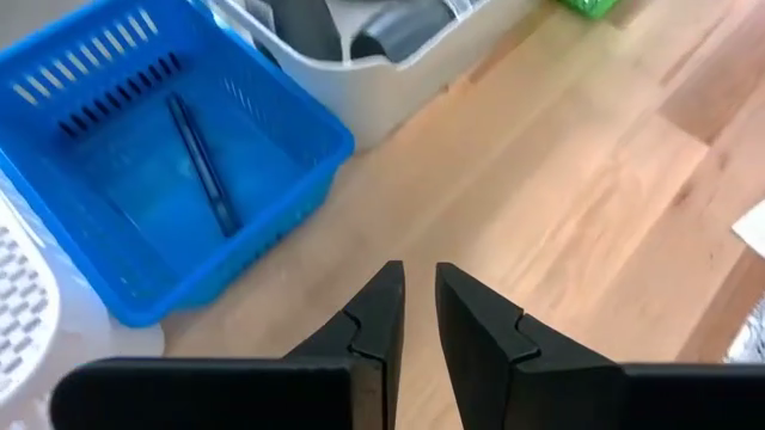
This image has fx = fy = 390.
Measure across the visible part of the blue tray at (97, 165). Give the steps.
Actual size ~ 11.1 cm
Edge pixels: (49, 227), (251, 48)
Apparent size = sqrt((251 - 49)**2 + (227 - 48)**2) = 270 px
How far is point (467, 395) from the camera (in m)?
0.078
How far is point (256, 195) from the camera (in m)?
0.214
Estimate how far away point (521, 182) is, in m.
0.225
